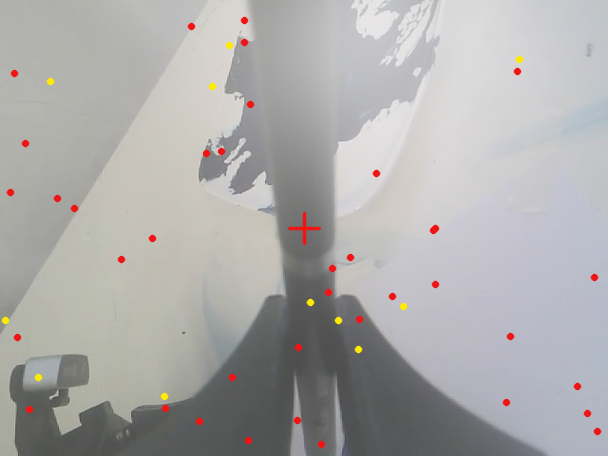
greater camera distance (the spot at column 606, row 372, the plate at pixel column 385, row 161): The plate at pixel column 385, row 161
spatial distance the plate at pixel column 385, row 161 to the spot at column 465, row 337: 0.11 metres
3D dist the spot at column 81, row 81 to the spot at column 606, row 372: 0.74 metres
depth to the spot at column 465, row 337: 0.24 metres
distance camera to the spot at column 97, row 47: 0.68 metres
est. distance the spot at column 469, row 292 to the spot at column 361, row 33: 0.21 metres
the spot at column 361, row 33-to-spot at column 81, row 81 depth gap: 0.36 metres
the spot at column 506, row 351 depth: 0.23 metres
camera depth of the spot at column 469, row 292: 0.25 metres
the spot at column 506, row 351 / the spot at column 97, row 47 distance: 0.67 metres
